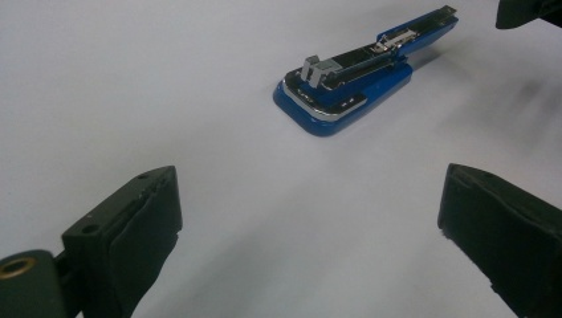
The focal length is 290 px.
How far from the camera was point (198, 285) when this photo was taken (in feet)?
0.428

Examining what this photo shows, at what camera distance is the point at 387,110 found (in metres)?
0.234

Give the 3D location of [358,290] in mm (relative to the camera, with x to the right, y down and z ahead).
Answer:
(38, 65, 140)

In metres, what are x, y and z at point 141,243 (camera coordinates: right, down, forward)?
(-0.034, 0.021, 0.070)

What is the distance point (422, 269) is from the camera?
0.153 m

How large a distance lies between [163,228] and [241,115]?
132 millimetres

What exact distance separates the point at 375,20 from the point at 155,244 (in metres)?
0.351

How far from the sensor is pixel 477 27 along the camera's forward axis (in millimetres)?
378

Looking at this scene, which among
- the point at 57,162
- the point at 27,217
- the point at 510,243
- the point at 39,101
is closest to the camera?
the point at 510,243

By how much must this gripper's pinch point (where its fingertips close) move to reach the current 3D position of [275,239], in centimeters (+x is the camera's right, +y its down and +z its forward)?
(-1.3, 3.4, 3.7)

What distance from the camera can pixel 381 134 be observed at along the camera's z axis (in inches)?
8.44

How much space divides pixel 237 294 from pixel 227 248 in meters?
0.023

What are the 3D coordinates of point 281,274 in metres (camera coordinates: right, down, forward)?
(0.000, 0.056, 0.140)

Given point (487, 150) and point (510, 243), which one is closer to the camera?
point (510, 243)

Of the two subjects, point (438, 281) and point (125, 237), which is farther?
point (438, 281)

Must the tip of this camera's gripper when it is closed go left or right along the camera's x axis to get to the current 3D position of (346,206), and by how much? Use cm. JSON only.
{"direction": "right", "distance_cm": 2.9}

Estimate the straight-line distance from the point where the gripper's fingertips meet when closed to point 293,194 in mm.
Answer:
57

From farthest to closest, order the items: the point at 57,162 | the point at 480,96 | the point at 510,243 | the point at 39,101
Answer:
the point at 480,96 → the point at 39,101 → the point at 57,162 → the point at 510,243

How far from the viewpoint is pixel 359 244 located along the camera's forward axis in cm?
15.6

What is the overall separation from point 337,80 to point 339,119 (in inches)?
1.11

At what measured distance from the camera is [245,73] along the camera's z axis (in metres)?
0.234

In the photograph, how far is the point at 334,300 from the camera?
0.136m

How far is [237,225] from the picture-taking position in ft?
0.496

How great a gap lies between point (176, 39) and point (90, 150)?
5.13 inches

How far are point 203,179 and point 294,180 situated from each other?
2.12 inches

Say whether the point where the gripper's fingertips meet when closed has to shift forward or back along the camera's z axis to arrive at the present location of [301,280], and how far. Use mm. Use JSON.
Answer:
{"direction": "forward", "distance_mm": 26}

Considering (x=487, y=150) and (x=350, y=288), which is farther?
(x=487, y=150)
